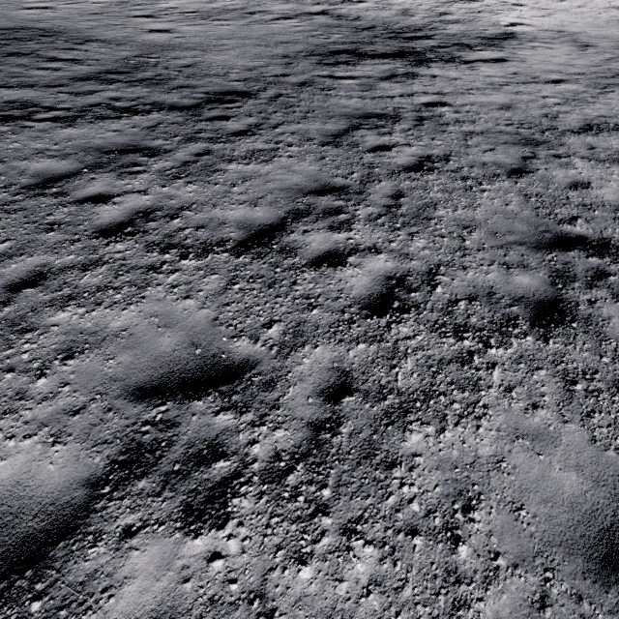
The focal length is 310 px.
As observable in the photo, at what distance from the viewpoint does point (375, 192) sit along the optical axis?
229 inches

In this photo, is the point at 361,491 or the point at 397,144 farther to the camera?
the point at 397,144

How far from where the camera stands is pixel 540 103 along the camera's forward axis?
9.52 m

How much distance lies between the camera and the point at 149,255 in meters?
4.38

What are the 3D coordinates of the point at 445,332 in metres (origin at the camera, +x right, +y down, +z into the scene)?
(1.66, 0.28, 3.78)

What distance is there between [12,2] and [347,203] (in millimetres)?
23650

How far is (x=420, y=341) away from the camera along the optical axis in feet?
12.0

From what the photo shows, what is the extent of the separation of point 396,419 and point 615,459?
6.72 feet

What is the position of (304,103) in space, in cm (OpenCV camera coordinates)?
(-15, -586, 878)

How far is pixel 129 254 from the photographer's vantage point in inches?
172

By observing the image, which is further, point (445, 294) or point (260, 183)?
point (260, 183)

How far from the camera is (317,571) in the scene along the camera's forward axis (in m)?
2.30

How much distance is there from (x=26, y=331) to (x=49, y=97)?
841 cm

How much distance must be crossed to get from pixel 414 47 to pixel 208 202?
13.7 meters

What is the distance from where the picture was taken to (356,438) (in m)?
2.91

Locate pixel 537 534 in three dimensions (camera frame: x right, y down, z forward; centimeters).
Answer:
(184, 182, 250)

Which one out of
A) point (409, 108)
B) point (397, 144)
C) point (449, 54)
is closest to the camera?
point (397, 144)

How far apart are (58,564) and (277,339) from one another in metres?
2.47

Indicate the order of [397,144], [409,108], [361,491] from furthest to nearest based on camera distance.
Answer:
1. [409,108]
2. [397,144]
3. [361,491]

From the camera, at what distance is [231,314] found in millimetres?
3775

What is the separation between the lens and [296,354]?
11.4 feet

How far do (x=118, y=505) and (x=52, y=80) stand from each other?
1212cm

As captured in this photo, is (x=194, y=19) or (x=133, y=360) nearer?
(x=133, y=360)
